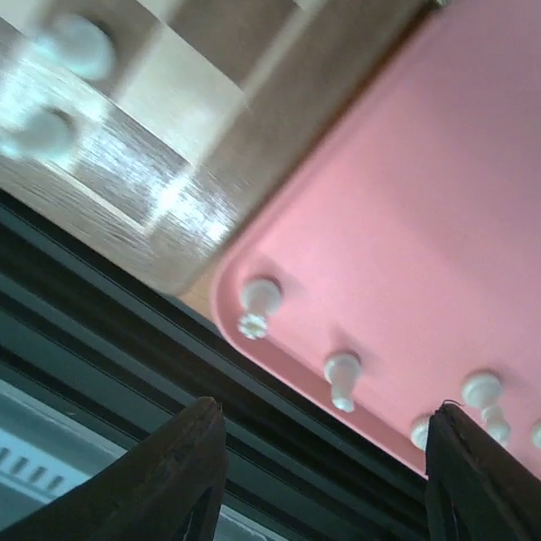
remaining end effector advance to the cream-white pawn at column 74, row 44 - 3.2 inches
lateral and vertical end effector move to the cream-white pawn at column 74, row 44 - 3.2 inches to the left, 3.0 inches up
